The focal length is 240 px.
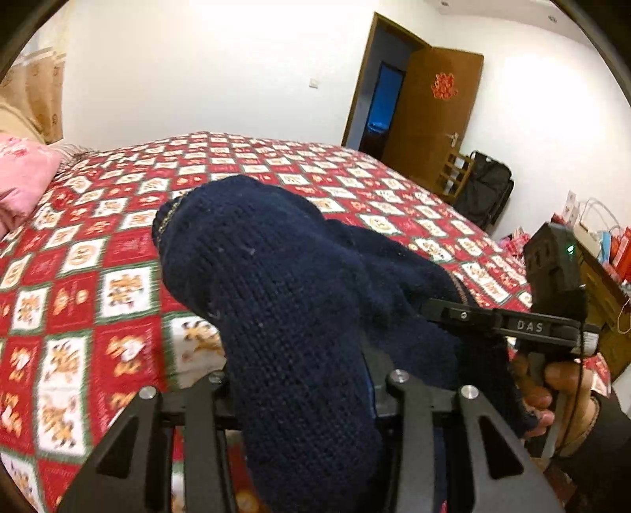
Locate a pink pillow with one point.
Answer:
(20, 177)

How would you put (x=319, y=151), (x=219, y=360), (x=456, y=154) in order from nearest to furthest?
(x=219, y=360) < (x=319, y=151) < (x=456, y=154)

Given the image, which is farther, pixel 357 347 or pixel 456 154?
pixel 456 154

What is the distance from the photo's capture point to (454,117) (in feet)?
5.61

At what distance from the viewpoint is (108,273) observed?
250 mm

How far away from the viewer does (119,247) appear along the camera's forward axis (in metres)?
0.29

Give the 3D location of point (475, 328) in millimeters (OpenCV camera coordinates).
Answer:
(120, 42, 139)

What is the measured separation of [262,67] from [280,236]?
81.48 inches

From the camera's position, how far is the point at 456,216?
2.436 feet

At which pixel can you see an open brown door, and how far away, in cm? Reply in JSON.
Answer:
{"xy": [434, 110], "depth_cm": 187.6}

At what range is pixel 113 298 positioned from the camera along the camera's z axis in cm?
22.8

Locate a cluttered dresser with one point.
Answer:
[600, 270]

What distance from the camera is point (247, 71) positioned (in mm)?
1347

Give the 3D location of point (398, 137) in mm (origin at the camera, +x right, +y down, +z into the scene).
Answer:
(1089, -1596, 2463)

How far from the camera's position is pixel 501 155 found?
1457 millimetres

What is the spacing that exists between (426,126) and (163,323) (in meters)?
2.81

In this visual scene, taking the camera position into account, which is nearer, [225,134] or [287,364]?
[287,364]

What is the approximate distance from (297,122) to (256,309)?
2.21 meters

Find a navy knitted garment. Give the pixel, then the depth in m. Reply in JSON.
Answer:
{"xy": [275, 284], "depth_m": 0.076}

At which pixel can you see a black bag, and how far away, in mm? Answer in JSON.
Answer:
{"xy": [485, 189], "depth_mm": 1587}

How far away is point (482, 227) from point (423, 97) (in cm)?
158.6

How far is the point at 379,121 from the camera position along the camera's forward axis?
3.68 m
